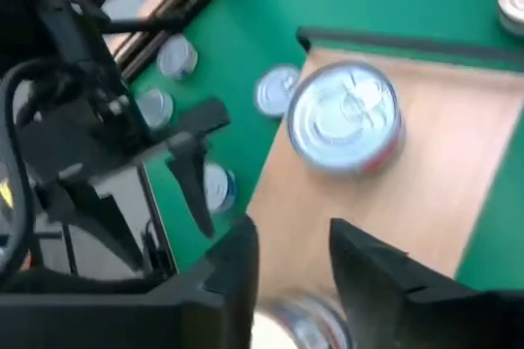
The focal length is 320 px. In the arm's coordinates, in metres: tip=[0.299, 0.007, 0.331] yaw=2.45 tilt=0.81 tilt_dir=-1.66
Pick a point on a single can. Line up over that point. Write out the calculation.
Single can: pixel (347, 115)
Where the gripper would land: (390, 250)
Error right in the image ≈ -0.010 m
Error up in the image ≈ 0.098 m
Image right, in the arm's axes = (cos(yaw), sin(yaw)) = (cos(2.45), sin(2.45)) = (-0.770, 0.638)
Image up, in the arm's axes = (-sin(yaw), cos(yaw)) = (-0.638, -0.770)
Move = error right × image right + error up × image up = -0.010 × (-0.770, 0.638) + 0.098 × (-0.638, -0.770) = (-0.055, -0.082) m
Target = tip + move = (0.299, 0.007) + (-0.055, -0.082) = (0.244, -0.075) m
Length of the move = √((-0.055)² + (-0.082)²) = 0.099 m
Lined up before moving (within 0.02 m)? 0.099 ≥ 0.02, so no
